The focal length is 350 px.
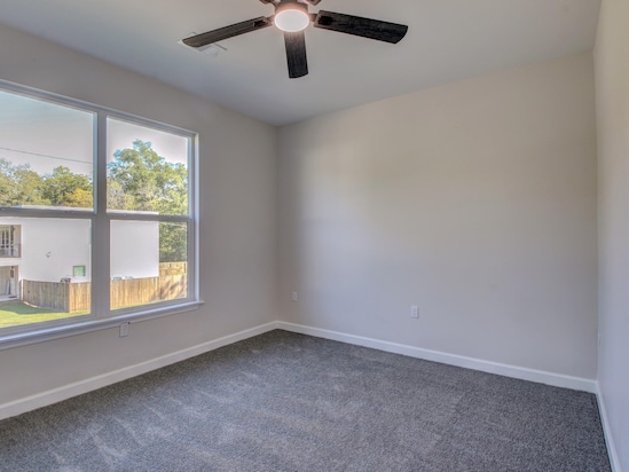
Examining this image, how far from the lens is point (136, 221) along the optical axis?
10.6 ft

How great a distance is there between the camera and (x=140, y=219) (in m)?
3.23

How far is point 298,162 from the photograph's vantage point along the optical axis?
447cm

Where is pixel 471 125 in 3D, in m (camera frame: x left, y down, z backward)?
(-1.44, -1.02, -3.27)

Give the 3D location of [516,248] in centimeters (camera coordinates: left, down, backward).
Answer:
(-174, 10, -307)

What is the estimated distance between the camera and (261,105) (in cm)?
392

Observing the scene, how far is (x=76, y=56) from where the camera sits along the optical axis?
8.89 feet

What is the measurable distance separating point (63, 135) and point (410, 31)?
9.01ft

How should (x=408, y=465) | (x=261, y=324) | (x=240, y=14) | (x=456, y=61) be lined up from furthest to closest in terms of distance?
1. (x=261, y=324)
2. (x=456, y=61)
3. (x=240, y=14)
4. (x=408, y=465)

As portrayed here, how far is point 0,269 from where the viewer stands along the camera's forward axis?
241cm

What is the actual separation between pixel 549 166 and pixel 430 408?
2.14m

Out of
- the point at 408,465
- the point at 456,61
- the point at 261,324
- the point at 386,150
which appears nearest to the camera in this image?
the point at 408,465

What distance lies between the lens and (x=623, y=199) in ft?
5.74

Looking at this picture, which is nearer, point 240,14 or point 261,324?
point 240,14

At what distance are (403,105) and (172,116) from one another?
2.33 metres

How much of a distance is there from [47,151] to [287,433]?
8.82 feet

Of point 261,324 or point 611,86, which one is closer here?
point 611,86

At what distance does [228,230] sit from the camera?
4.02 m

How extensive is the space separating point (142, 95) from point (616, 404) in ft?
13.3

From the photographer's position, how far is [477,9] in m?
2.27

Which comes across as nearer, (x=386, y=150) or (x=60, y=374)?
(x=60, y=374)

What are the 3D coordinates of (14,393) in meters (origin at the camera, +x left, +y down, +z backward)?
(2.08, 1.09, -2.39)

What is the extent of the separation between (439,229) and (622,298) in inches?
68.2
